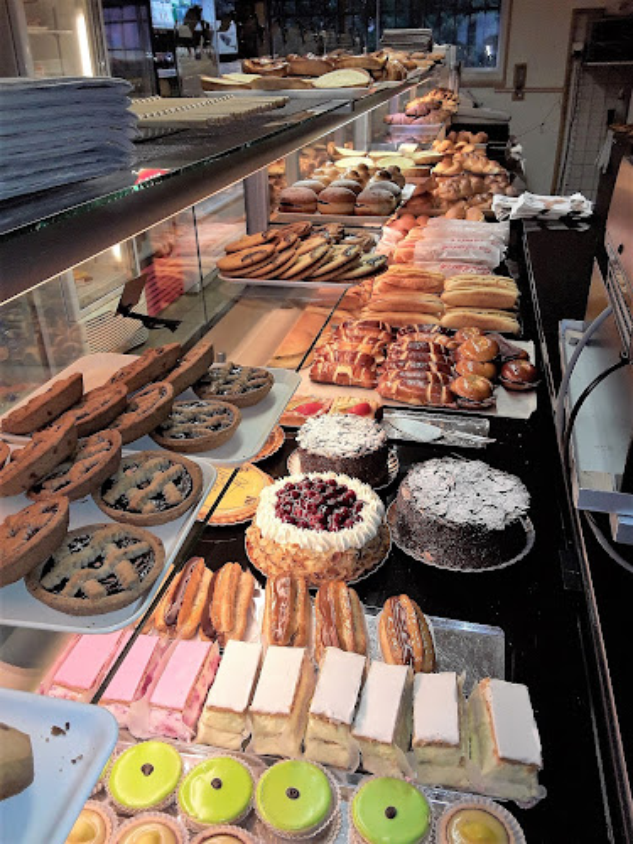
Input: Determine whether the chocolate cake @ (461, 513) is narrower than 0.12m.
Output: nope
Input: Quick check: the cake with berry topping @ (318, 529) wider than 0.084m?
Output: yep
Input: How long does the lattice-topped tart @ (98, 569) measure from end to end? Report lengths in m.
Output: 0.13m
